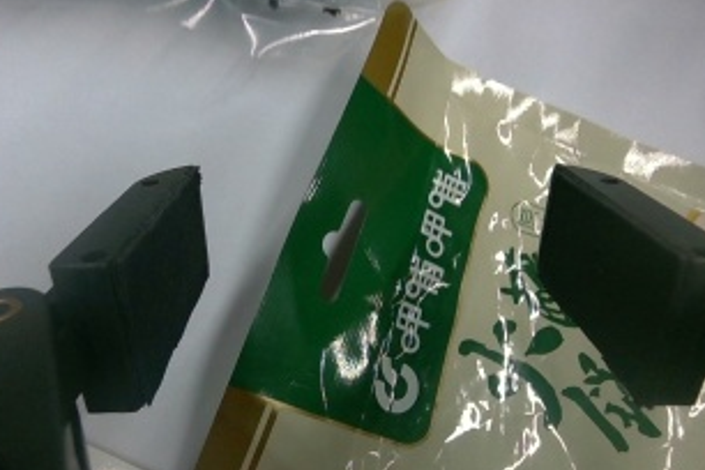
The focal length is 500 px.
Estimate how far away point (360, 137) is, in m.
0.115
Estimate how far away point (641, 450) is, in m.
0.125
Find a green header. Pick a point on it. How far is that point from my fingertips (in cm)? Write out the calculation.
Where the fingertips would meet: at (365, 200), depth ≈ 10.8 cm
Green header: at (374, 291), depth ≈ 11.6 cm
Forward = object depth - fingertip depth = 11.6 - 10.8 = 0.8 cm
Right of the fingertips ≈ 0.3 cm
Down from the fingertips ≈ 2.1 cm
Total distance = √(forward² + right² + down²) = √(0.8² + 0.3² + 2.1²) = 2.3 cm
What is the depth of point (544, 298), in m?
0.133
